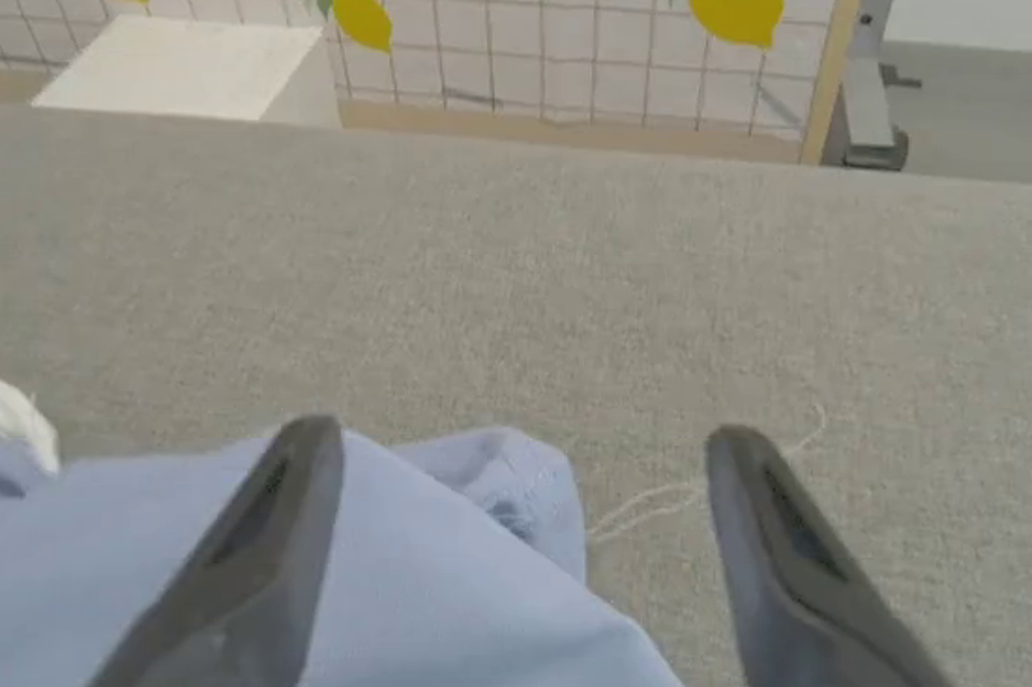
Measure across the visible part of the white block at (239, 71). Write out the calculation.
True size ≈ 24.0 cm
Opposite edges: (75, 60), (332, 78)
Size in pixels = √((332 − 75)² + (78 − 60)²) = 258 px
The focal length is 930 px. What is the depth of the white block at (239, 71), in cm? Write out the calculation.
Depth = focal length × true size / size in pixels = 930 × 24.0 / 258 = 86.5 cm
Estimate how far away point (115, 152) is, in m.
0.36
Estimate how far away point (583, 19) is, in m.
0.81
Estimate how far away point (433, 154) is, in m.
0.36
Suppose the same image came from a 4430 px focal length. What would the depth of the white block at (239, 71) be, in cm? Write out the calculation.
Depth = focal length × true size / size in pixels = 4430 × 24.0 / 258 = 412.1 cm
